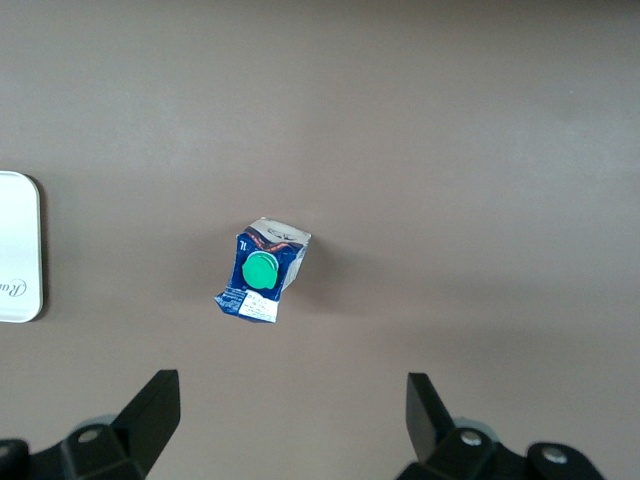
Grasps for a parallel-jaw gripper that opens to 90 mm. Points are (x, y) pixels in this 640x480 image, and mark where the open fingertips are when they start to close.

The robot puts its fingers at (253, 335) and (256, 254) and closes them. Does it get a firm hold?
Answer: No

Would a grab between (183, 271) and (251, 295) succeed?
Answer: No

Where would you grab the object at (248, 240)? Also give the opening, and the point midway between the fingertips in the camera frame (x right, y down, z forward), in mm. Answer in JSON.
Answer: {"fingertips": [[225, 265], [295, 290]], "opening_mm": 73, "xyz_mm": [-62, 36, 386]}

